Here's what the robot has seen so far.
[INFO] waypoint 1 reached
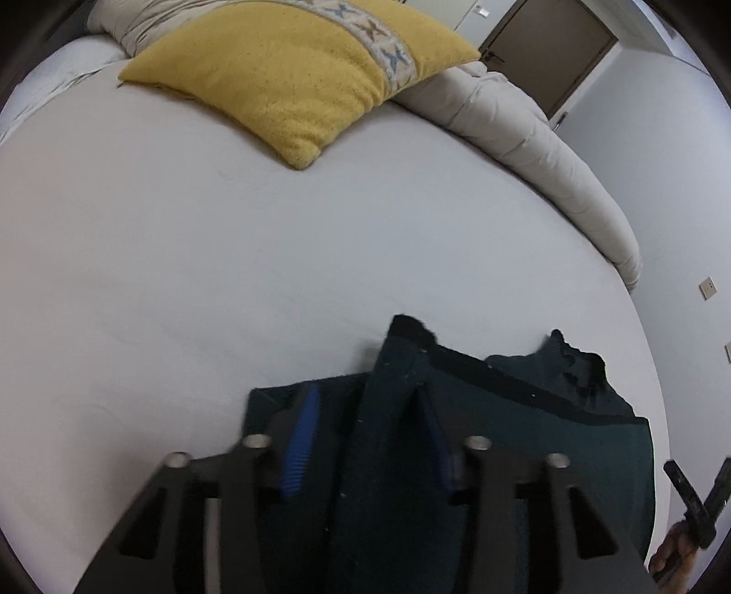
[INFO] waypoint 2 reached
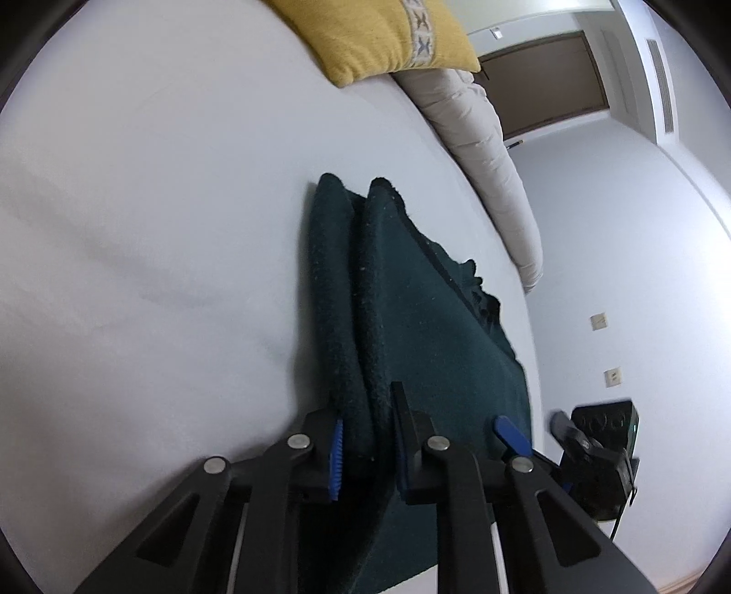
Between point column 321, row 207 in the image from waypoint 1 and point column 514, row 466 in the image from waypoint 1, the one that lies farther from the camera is point column 321, row 207 in the image from waypoint 1.
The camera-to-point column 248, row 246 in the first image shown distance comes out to 5.7 inches.
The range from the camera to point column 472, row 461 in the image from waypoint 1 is 2.7 inches.
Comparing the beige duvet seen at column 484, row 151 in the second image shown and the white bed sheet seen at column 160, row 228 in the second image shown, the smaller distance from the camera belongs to the white bed sheet.
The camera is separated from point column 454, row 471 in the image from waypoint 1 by 2.6 inches.
